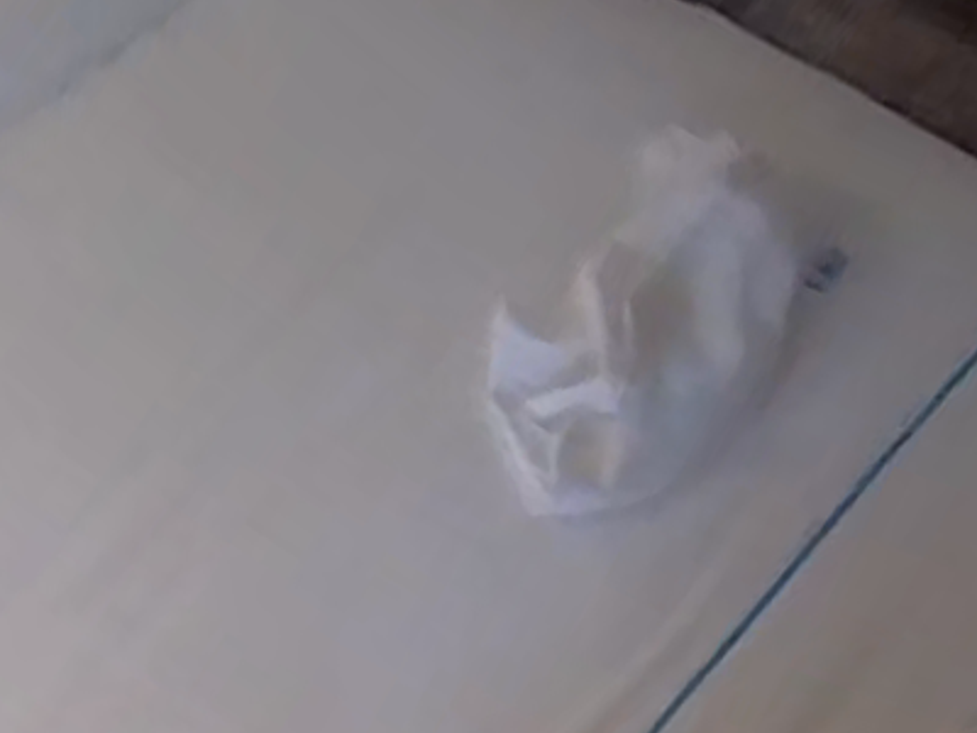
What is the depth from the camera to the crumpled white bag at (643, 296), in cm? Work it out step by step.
Edge pixels: (775, 207), (520, 497)
Actual size across the view ≈ 28.9 cm
Apparent size = √((775 − 520)² + (497 − 207)²) = 386 px
Focal length ≈ 1380 px
Depth = focal length × actual size / apparent size = 1380 × 28.9 / 386 = 103.3 cm
